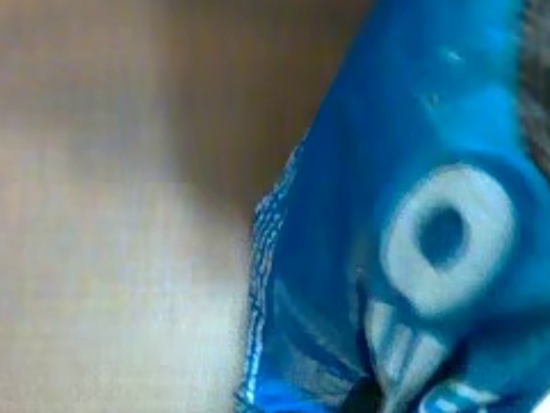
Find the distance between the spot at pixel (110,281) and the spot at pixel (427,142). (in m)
Estimated: 0.056 m.

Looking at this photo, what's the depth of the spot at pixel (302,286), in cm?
The depth is 9.3 cm.

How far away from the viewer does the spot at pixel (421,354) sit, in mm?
Roughly 83 mm from the viewpoint.

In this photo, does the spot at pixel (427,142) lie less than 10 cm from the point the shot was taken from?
yes

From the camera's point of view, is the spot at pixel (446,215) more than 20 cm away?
no

